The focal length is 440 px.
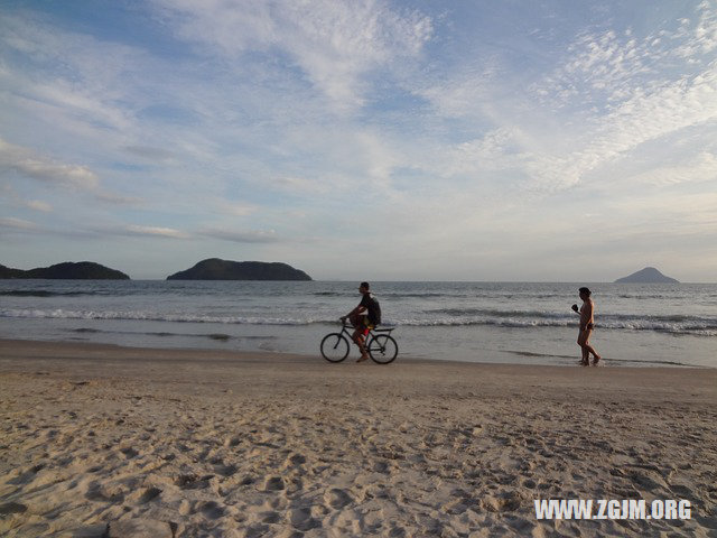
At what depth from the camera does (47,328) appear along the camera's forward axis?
739 inches

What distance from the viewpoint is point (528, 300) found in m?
42.2

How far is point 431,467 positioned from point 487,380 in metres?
5.36

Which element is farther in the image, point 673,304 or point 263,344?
point 673,304

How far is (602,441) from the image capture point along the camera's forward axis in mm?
5219

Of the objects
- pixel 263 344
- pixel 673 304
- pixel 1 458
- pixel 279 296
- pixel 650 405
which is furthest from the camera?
pixel 279 296

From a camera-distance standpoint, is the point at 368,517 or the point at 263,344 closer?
the point at 368,517

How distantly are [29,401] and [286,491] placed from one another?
16.6 ft

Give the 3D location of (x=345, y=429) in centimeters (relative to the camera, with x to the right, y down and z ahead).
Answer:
(-16, 202, 553)

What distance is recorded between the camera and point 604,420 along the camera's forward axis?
6.11 metres

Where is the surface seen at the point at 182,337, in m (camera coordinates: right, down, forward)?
(-6.55, 2.56, 16.38)

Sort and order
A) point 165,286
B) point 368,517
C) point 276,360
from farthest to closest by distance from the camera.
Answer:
1. point 165,286
2. point 276,360
3. point 368,517

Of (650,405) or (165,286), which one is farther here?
(165,286)

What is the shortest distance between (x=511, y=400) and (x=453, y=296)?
41891mm

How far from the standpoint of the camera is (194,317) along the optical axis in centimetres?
2272

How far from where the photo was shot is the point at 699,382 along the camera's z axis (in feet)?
30.6

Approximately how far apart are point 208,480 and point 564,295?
5565cm

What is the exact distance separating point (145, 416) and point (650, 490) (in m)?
5.89

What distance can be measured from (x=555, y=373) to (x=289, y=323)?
1340 cm

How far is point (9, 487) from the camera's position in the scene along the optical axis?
371 centimetres

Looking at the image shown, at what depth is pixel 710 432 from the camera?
5.68 metres

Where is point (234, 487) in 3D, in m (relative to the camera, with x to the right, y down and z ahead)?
(-1.09, 1.92, 3.89)

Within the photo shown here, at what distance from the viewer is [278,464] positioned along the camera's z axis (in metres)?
4.36
